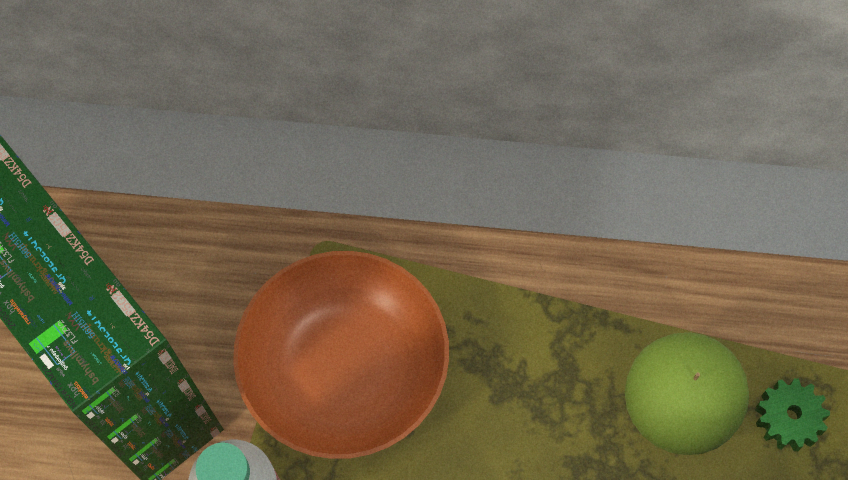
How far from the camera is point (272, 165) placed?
1714mm

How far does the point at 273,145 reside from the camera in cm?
172.3

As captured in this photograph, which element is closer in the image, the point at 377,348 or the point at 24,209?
the point at 24,209

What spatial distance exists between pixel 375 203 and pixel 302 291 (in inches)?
27.35

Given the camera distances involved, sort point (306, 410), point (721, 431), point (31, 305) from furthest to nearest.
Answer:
1. point (306, 410)
2. point (721, 431)
3. point (31, 305)

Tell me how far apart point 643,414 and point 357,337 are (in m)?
0.21

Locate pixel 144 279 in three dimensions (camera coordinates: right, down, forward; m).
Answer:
(-0.198, 0.028, 1.027)

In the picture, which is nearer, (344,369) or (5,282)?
(5,282)

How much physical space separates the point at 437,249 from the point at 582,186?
0.69 metres

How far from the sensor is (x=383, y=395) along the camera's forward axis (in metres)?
0.99

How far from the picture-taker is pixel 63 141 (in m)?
1.73

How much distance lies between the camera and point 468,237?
3.392 feet

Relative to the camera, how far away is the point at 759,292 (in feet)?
3.33

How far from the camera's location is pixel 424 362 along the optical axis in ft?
3.24

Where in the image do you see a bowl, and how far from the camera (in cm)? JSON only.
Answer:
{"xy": [341, 354], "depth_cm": 100.0}

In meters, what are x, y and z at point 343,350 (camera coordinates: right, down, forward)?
(-0.056, 0.076, 1.001)

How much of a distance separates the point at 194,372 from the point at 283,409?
7.2 cm

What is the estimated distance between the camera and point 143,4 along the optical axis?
150.2cm
